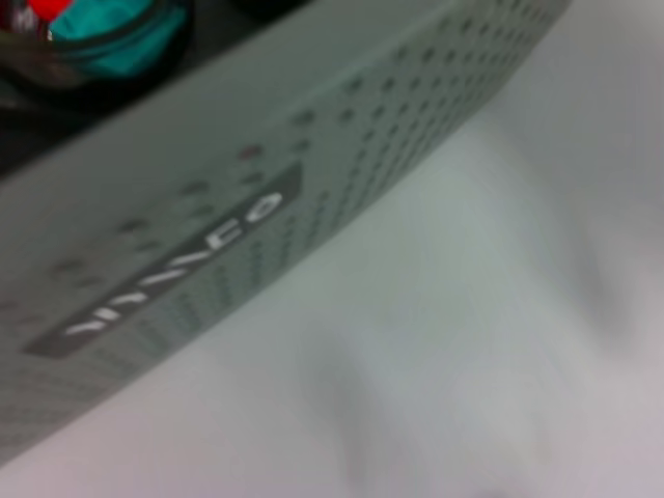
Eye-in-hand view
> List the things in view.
Grey perforated bin, teal item, red item, dark items, pale surface
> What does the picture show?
A blurry close-up of a grey perforated plastic bin with a darker label strip, holding some colourful items, against a pale surface.
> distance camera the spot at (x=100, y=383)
165mm.
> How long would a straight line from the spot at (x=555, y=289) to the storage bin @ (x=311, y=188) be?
133mm.
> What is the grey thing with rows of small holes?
A plastic bin or basket
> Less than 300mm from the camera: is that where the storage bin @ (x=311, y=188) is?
Yes.
